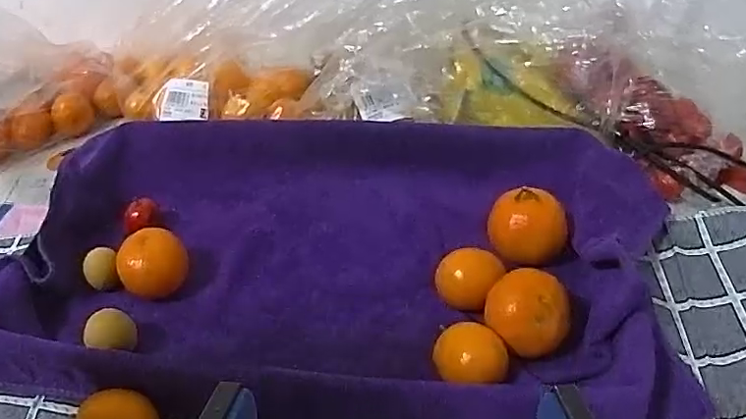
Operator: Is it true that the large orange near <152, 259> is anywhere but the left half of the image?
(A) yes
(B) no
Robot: B
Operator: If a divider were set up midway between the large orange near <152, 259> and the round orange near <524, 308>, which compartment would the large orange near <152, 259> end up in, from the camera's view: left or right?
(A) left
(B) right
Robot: A
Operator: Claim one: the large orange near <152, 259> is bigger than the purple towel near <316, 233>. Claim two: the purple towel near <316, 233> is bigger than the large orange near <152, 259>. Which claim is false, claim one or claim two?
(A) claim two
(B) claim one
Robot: B
